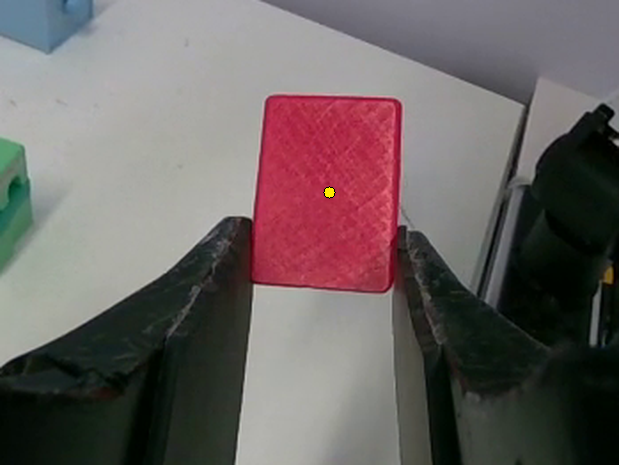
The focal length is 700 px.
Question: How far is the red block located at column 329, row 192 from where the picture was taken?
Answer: 146 millimetres

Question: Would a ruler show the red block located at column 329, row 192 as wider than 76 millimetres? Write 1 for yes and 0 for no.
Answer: 0

